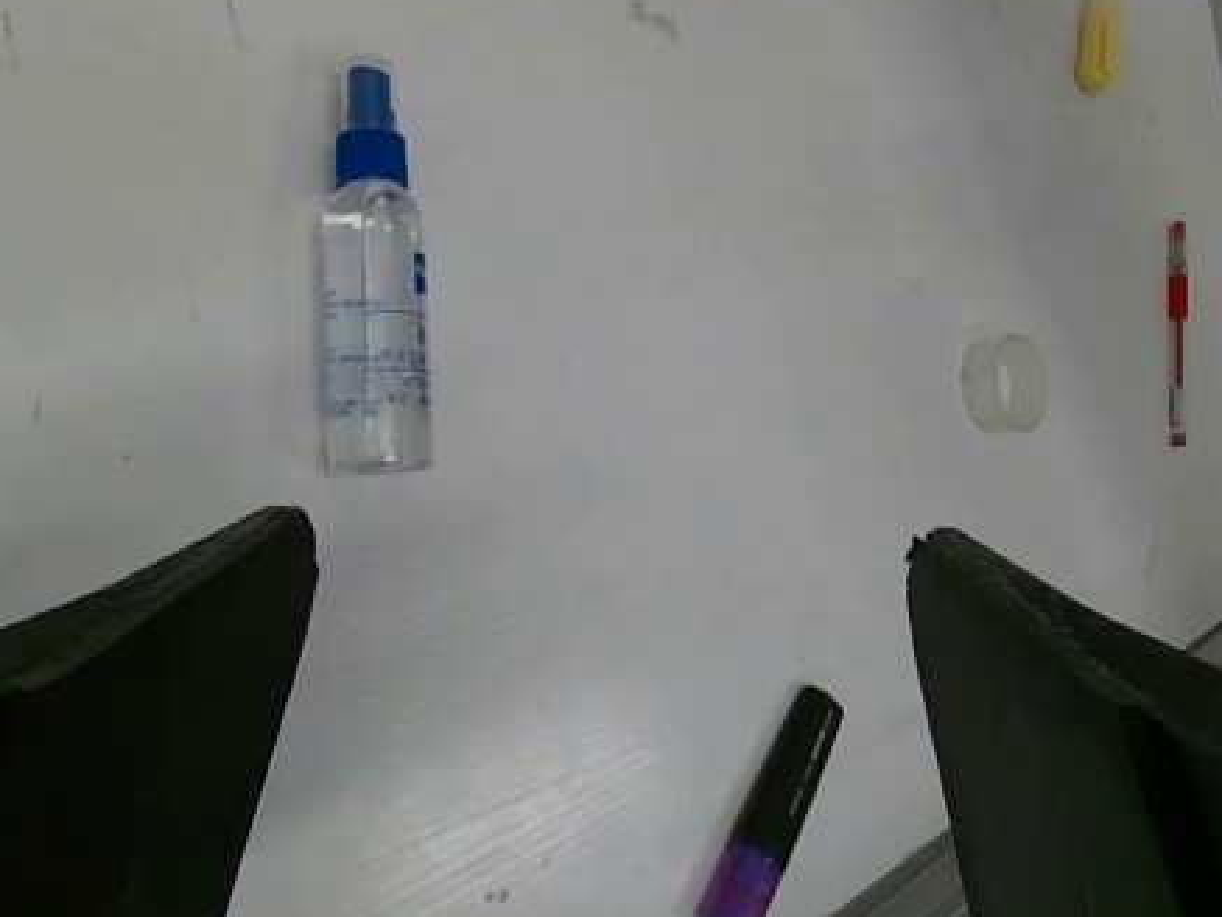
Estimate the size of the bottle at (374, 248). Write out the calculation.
True span ≈ 12.9 cm
Opposite edges: (371, 65), (379, 473)
Apparent span = sqrt((379 - 371)^2 + (473 - 65)^2) = 408 px
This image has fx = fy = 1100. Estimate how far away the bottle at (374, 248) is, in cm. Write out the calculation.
Distance from the camera = focal length * true span / apparent span = 1100 * 12.9 / 408 = 34.8 cm
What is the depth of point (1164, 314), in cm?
70.5
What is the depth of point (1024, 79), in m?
0.623
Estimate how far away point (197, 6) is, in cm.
33.1
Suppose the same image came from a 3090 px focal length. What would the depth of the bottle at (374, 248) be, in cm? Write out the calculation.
Distance from the camera = focal length * true span / apparent span = 3090 * 12.9 / 408 = 97.7 cm
